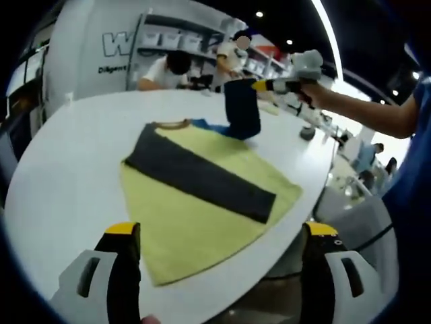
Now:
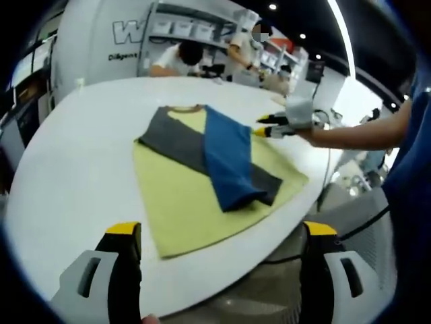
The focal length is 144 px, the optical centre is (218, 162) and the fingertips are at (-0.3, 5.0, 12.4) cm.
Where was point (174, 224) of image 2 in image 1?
[166, 249]
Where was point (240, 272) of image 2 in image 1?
[239, 292]
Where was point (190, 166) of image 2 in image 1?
[179, 187]
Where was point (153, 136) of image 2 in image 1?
[140, 157]
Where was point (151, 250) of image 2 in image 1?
[146, 276]
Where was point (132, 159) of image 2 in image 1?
[119, 181]
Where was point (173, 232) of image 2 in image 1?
[166, 258]
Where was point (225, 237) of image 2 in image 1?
[221, 260]
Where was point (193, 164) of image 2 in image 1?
[183, 185]
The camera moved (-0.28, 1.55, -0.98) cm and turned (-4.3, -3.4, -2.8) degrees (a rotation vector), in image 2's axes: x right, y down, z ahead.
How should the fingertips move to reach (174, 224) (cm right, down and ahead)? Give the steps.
Same point in image 1: (166, 249)
Lens distortion: too large to triangulate
Depth ~ 17.9 cm
Right of the camera ~ -6.2 cm
Down from the camera ~ 8.6 cm
From the fingertips = (right, down, depth) - fingertips = (-6.2, 8.6, 17.9) - (-0.3, 5.0, 12.4) = (-5.9, 3.6, 5.5) cm
Would the fingertips close on that exact spot? no
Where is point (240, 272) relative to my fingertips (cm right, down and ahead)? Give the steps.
Same point in image 1: (239, 292)
Lens distortion: too large to triangulate
Depth ~ 14.6 cm
Right of the camera ~ 2.9 cm
Down from the camera ~ 14.4 cm
From the fingertips = (right, down, depth) - fingertips = (2.9, 14.4, 14.6) - (-0.3, 5.0, 12.4) = (3.2, 9.4, 2.2) cm
Would the fingertips close on that exact spot? no
